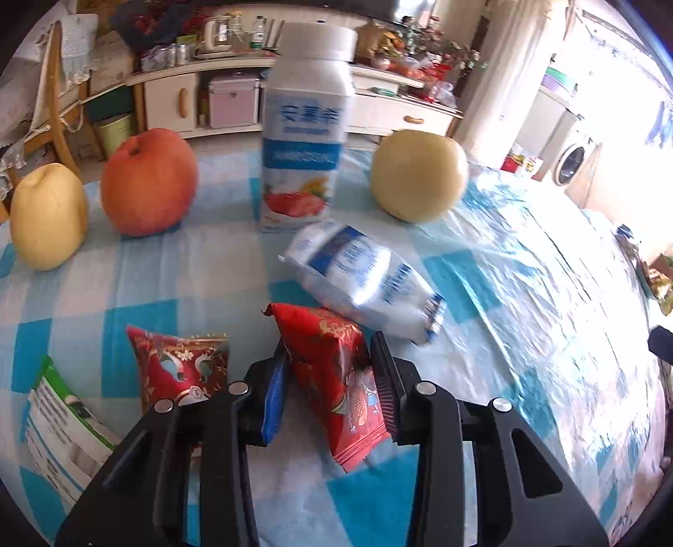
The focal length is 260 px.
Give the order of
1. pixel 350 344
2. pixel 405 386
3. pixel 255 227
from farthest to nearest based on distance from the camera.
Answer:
pixel 255 227
pixel 350 344
pixel 405 386

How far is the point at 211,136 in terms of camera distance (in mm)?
1052

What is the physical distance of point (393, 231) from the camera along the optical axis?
19.8cm

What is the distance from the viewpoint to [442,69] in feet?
3.233

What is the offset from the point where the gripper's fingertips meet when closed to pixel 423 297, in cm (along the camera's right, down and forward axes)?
(5.0, -2.3, 0.3)

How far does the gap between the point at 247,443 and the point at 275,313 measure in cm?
5.3

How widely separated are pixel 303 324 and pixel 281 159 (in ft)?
0.296

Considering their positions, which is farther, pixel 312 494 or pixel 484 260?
pixel 484 260

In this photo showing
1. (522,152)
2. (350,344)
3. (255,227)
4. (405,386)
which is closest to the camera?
(405,386)

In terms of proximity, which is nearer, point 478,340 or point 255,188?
point 478,340

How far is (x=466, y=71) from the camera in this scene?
41.52 inches

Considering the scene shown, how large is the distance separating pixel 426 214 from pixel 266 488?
20.7 cm

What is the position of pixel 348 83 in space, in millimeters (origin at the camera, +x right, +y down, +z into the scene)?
(8, -100, 108)

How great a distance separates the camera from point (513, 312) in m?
0.172

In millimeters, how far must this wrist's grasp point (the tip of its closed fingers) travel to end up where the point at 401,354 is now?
41

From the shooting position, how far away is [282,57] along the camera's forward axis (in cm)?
9.4

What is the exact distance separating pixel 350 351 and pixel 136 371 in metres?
0.113

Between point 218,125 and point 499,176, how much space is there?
1108 mm

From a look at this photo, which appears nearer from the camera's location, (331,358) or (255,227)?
(331,358)

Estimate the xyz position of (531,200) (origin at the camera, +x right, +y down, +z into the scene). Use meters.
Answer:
(0.345, -0.129, 0.335)

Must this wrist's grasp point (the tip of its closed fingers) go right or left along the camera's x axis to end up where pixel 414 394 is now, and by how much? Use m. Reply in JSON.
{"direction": "right", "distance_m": 0.027}

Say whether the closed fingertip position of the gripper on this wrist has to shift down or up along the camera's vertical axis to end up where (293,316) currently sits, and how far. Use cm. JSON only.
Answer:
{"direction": "up", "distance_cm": 1.8}

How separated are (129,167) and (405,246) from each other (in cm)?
20.2

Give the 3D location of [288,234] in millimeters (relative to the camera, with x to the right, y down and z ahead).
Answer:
(-30, -28, 176)

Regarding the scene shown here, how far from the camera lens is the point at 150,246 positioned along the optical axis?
0.486ft

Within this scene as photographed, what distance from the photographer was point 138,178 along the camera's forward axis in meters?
0.115

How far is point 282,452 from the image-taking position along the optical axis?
0.096 m
